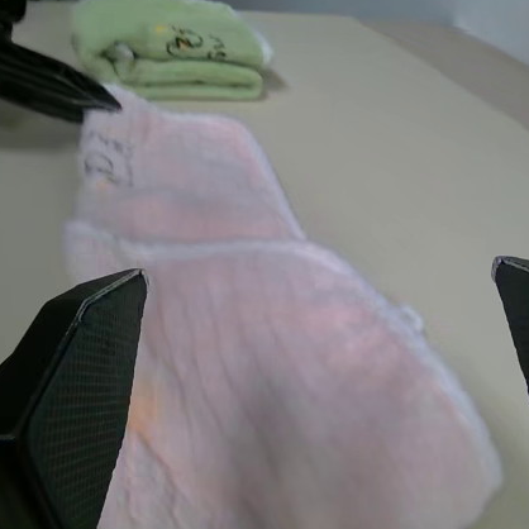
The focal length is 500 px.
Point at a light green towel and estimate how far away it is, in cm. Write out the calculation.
Position in the image: (165, 46)
Edge pixels: (74, 37), (269, 59)
Size in the image = √((269 - 74)² + (59 - 37)²) = 196 px
Actual size ≈ 15.8 cm
Distance from the camera = focal length × actual size / size in the image = 500 × 15.8 / 196 = 40.3 cm
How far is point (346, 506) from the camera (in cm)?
16.0
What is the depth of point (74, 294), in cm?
8.0
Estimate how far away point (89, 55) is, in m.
0.374
